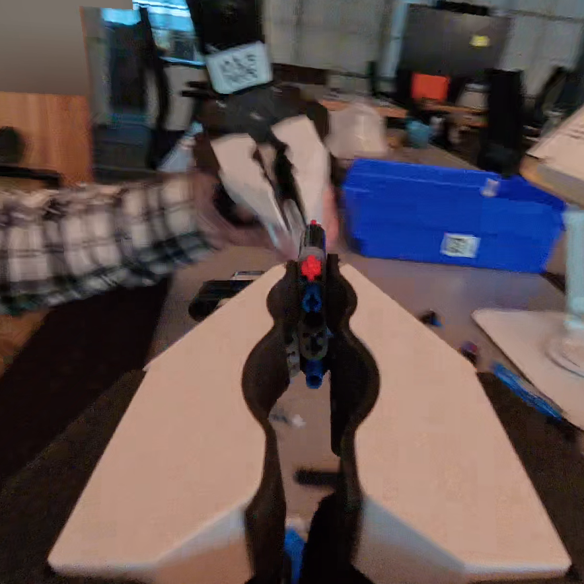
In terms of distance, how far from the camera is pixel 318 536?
229mm

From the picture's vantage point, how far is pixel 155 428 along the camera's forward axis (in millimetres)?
81

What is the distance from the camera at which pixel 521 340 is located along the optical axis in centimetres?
54.4

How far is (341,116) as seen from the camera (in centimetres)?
115.4

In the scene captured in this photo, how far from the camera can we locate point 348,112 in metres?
1.16

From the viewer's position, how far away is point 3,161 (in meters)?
0.76

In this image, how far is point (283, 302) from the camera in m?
0.12

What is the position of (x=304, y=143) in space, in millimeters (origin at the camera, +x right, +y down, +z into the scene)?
(9, -87, 320)

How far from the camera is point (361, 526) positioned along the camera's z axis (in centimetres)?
7.0

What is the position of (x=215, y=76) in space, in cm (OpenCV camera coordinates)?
(-5.0, -14.5, 37.3)

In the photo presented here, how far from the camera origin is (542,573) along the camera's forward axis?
6.0cm
